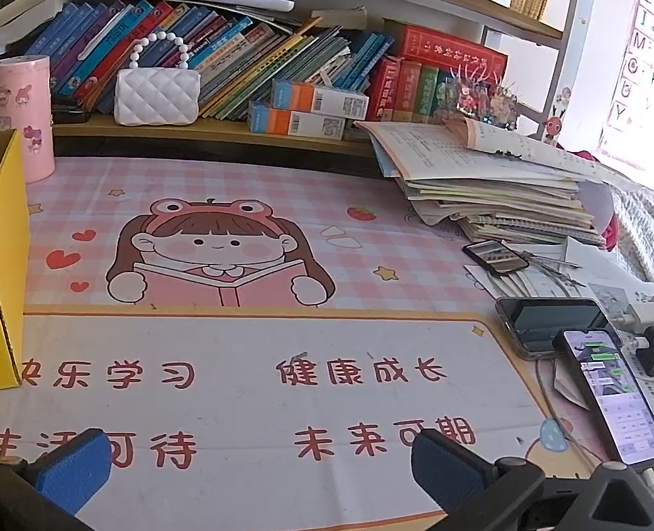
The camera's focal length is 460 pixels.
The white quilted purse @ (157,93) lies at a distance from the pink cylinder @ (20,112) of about 21 centimetres.
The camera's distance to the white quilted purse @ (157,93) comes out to 62 centimetres.
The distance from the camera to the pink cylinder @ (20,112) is 46 centimetres.
